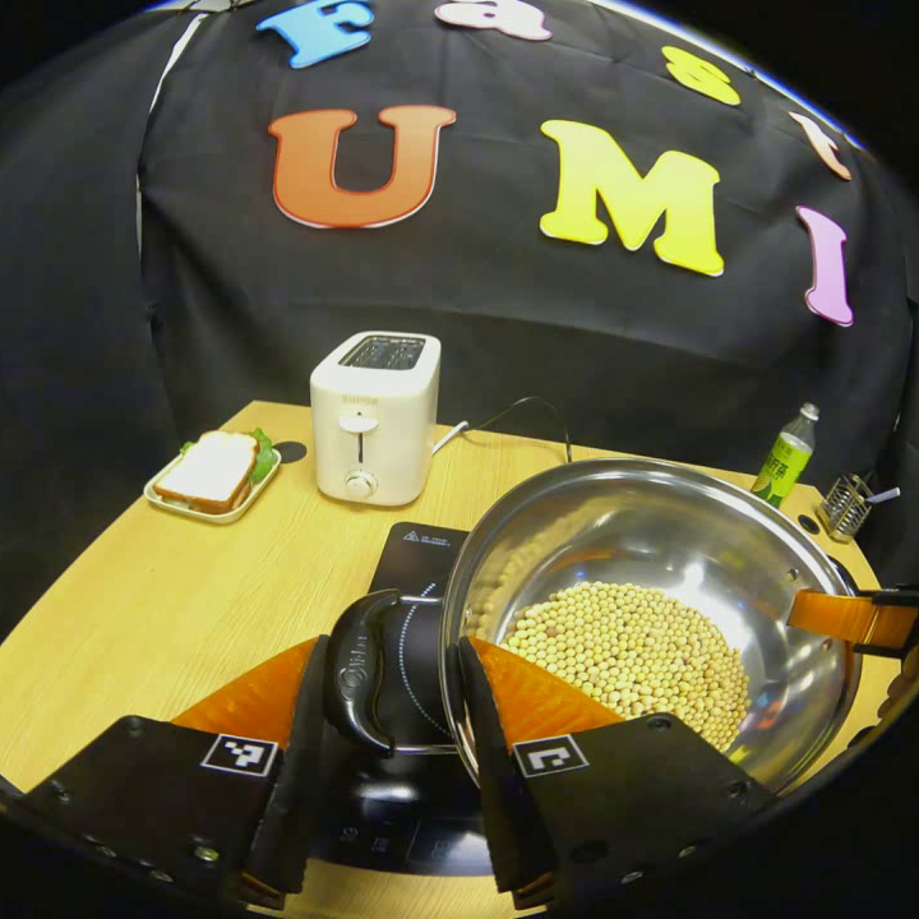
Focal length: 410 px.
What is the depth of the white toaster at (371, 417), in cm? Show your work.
Physical span: about 12.2 cm
Endpoints: (313, 414), (434, 421)
Span in pixels = sqrt((434 - 313)^2 + (421 - 414)^2) = 121 px
Depth = focal length * physical span / span in pixels = 410 * 12.2 / 121 = 41.3 cm
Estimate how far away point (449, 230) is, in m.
0.551
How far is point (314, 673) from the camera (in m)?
0.108
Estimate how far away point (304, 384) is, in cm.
72.0
